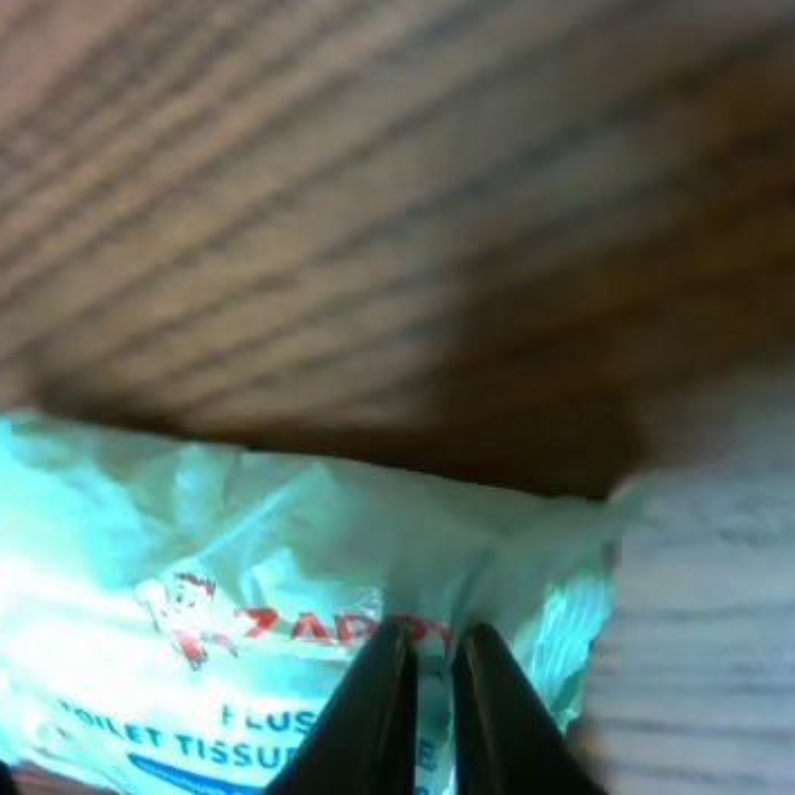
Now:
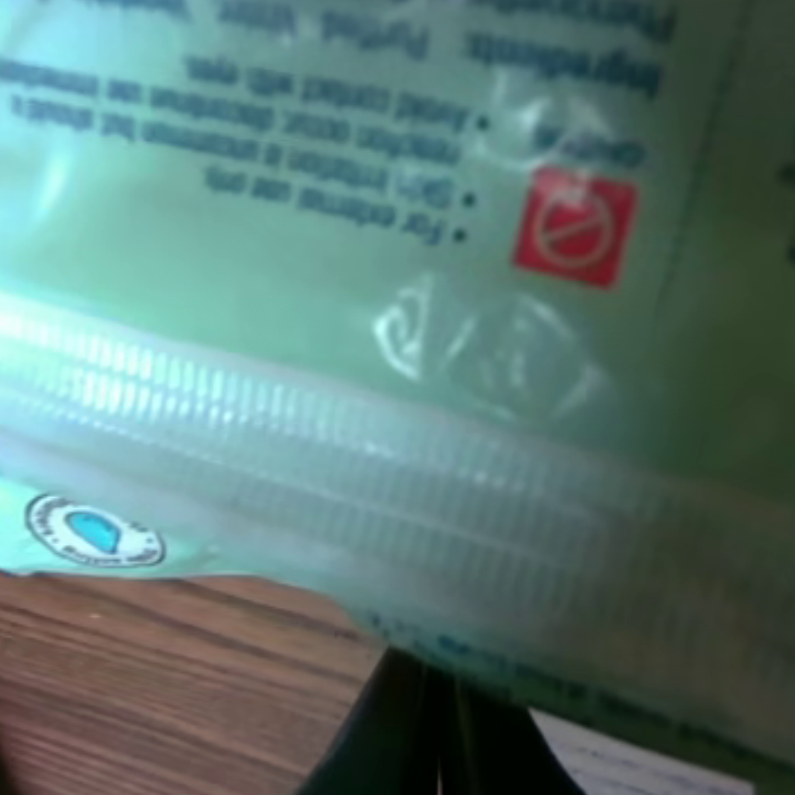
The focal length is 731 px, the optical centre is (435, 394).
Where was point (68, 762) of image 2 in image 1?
out of view
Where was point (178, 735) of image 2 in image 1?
out of view
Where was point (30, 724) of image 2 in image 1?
out of view
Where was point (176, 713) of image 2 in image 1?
out of view
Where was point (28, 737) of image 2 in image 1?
out of view
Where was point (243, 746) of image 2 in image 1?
out of view
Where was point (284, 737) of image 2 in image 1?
out of view
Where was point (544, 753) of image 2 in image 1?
on the gripper
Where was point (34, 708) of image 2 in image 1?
out of view
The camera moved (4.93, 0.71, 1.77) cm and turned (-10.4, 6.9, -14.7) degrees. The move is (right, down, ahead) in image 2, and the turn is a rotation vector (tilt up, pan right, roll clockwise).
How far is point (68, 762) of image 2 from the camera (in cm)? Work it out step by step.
Same point in image 1: out of view, so can't triangulate
Depth by eye ≈ 15.6 cm
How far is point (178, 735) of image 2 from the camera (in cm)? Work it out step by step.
Same point in image 1: out of view, so can't triangulate
Depth by eye ≈ 13.5 cm
